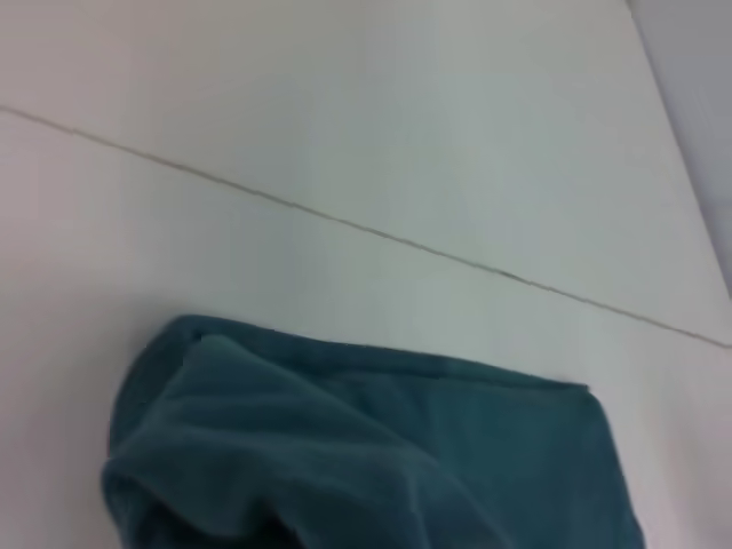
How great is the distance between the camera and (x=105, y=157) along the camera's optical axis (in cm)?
33.9

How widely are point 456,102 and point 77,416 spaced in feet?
1.380

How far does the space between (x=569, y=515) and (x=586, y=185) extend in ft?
1.158

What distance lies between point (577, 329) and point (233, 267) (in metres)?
0.328

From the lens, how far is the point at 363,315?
41.5 cm

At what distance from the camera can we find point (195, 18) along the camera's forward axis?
1.374 ft

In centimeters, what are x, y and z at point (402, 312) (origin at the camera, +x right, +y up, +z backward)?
(2.8, -2.1, -44.0)

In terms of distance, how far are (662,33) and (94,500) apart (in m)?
0.992

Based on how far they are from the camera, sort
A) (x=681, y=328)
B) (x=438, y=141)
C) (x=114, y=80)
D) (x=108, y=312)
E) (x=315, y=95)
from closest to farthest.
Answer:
(x=108, y=312)
(x=114, y=80)
(x=315, y=95)
(x=438, y=141)
(x=681, y=328)

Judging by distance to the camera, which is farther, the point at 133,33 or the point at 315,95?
the point at 315,95

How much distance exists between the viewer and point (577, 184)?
2.260 feet

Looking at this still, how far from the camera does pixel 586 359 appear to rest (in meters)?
0.569

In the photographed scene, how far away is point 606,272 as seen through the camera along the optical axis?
0.657 metres

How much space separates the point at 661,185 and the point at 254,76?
0.596 m

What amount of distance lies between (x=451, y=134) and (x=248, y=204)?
0.777ft

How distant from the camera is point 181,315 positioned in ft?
1.086

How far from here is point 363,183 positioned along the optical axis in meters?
0.464

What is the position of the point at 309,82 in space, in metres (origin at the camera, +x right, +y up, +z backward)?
(-0.033, 0.131, -0.467)

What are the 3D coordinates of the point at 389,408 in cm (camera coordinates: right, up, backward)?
(1.8, -7.4, -39.8)

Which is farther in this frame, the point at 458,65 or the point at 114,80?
the point at 458,65

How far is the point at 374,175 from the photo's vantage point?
476mm

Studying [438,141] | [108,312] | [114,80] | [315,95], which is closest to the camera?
[108,312]
